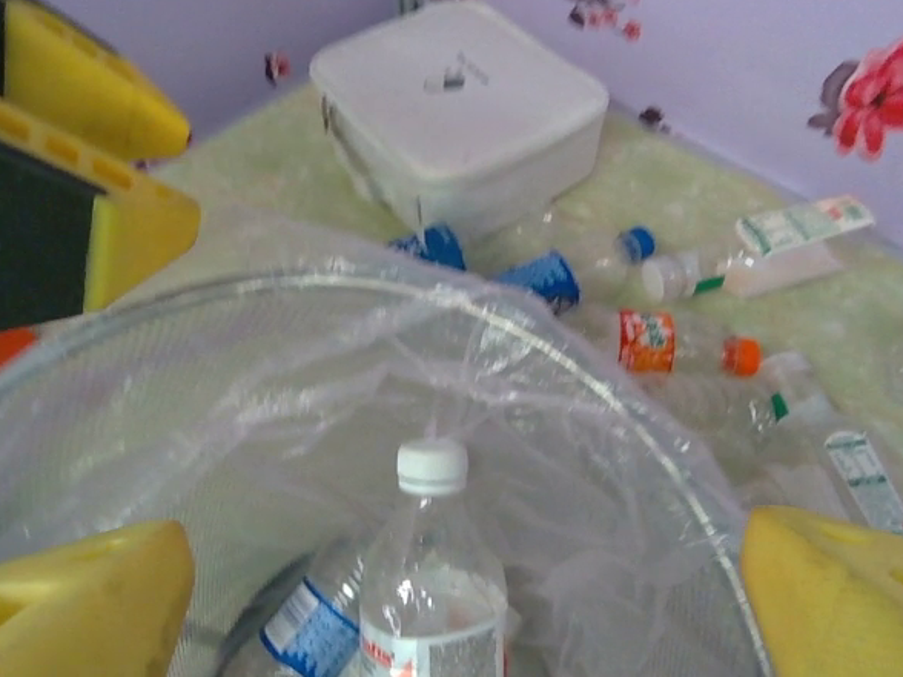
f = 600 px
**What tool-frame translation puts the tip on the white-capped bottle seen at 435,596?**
1.0 cm left, then 14.3 cm down, then 10.8 cm forward

